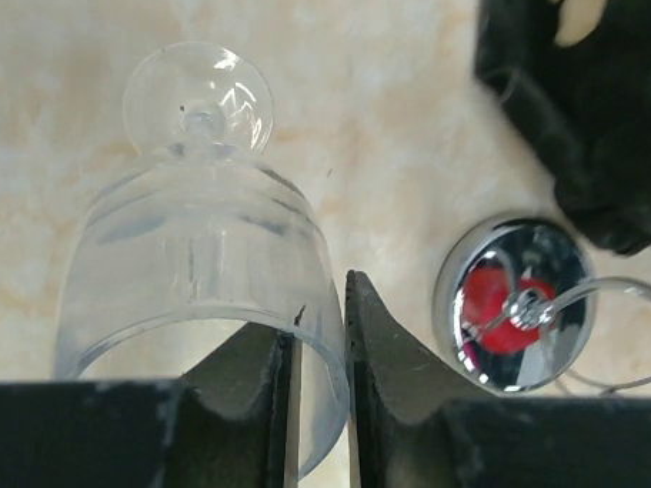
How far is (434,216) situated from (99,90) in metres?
0.255

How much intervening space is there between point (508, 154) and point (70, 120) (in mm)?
325

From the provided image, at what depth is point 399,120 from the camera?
0.414 m

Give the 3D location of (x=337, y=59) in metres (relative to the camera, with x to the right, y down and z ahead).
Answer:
(0.009, -0.132, 0.393)

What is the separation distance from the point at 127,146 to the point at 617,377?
46.3cm

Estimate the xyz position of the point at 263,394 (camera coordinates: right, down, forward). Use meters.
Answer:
(-0.008, 0.020, 0.075)

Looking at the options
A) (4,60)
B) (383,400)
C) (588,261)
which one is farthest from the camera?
(588,261)

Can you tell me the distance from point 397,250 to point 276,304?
320 millimetres

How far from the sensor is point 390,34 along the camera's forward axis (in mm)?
403

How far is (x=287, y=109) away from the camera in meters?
0.387

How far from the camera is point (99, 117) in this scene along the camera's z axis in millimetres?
349

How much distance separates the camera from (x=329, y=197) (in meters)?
0.404

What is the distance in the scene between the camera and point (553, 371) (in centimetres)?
46.4

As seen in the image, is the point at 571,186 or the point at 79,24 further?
the point at 571,186

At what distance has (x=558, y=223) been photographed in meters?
0.469

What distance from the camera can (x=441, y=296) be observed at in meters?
0.435

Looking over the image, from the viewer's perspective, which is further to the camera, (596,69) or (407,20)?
(407,20)

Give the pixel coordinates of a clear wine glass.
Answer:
(194, 229)
